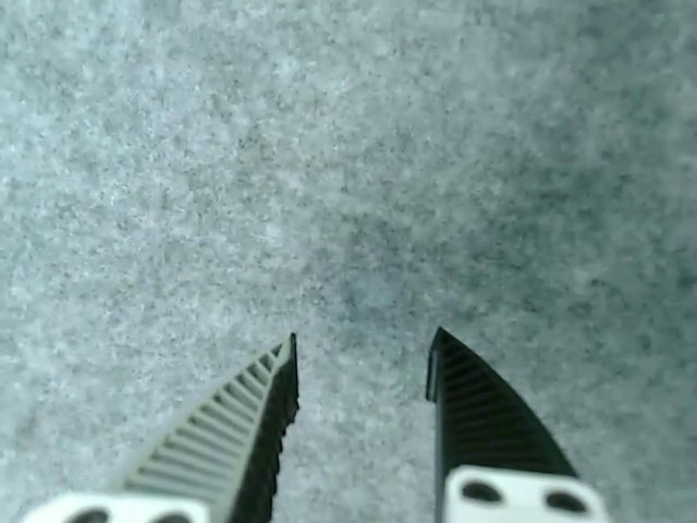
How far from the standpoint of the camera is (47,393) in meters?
0.15

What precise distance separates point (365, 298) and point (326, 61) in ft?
0.20

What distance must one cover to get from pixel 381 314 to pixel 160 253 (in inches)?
2.50

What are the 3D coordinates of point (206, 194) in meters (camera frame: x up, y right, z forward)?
(0.017, -0.035, 0.133)

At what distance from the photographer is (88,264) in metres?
0.14

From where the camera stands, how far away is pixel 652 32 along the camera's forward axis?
112 mm

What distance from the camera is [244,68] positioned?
126 millimetres

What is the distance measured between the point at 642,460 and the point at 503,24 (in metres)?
0.11

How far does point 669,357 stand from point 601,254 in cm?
3.1

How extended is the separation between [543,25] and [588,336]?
0.07m

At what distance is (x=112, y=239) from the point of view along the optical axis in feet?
0.46

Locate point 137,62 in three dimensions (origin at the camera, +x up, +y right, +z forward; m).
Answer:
(0.051, -0.052, 0.130)

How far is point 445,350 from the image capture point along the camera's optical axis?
0.354 feet

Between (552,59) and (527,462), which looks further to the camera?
(552,59)

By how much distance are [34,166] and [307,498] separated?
12.2 cm

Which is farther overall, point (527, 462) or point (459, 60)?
point (459, 60)

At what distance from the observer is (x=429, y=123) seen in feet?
0.40

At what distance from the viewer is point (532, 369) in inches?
5.01

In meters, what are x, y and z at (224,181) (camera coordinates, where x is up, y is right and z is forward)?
(0.020, -0.030, 0.132)

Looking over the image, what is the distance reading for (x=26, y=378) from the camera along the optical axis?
0.15 m
